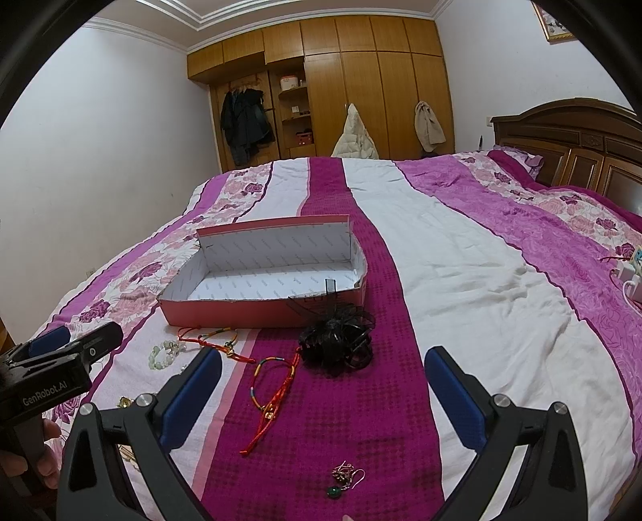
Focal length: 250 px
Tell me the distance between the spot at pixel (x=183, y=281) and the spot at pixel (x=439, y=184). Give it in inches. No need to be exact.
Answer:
42
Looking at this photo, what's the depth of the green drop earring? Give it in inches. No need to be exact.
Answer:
5
